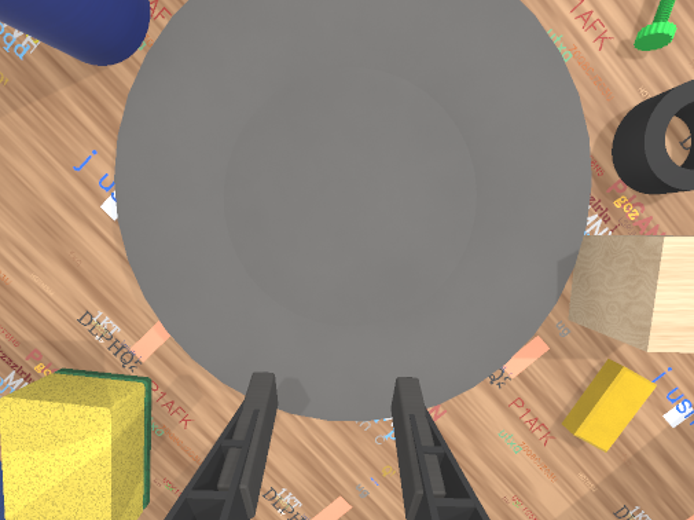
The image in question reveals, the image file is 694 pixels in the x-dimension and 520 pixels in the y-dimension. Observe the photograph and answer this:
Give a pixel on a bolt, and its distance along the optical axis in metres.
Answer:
[660,26], 0.159 metres

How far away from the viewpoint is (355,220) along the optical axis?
0.579ft

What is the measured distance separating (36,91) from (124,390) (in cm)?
17.1

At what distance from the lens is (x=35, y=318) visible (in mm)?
185

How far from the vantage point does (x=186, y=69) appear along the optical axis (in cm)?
16.0

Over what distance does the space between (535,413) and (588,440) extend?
28 millimetres

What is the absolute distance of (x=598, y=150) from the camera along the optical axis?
0.582 ft

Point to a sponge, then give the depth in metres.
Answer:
(76,461), 0.154 metres

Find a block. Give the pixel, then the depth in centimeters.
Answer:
(678, 290), 13.4 centimeters

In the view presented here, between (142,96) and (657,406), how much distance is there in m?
0.34

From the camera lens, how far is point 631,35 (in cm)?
17.2

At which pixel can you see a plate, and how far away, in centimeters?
(352, 175), 17.4 centimeters

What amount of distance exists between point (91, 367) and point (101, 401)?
0.04 metres

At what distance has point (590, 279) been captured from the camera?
170 millimetres

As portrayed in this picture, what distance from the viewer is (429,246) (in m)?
0.18

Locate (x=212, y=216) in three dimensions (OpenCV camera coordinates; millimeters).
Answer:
(-75, -23, 174)

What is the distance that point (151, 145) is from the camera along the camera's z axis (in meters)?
0.16

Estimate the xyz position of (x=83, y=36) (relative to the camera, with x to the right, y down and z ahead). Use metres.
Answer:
(-0.120, -0.101, 0.146)
